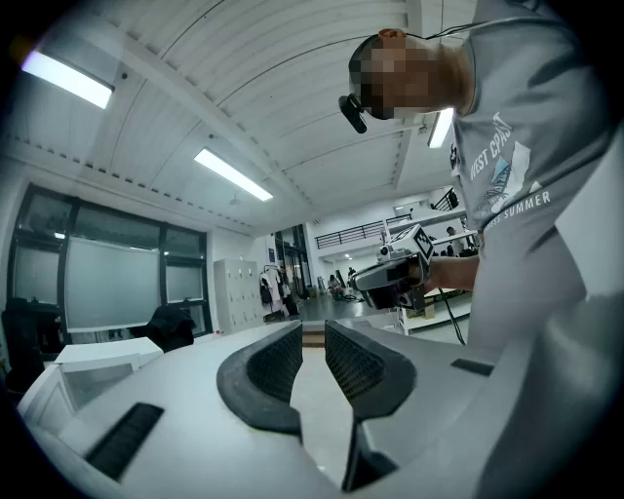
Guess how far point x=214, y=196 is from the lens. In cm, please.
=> 236.3 centimetres
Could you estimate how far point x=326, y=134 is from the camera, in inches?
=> 64.4 inches
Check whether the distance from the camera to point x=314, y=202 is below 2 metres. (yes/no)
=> No
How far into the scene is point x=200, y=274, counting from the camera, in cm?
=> 271.2 centimetres
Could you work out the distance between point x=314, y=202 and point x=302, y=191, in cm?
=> 57.0 centimetres
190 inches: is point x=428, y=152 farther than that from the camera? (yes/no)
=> No
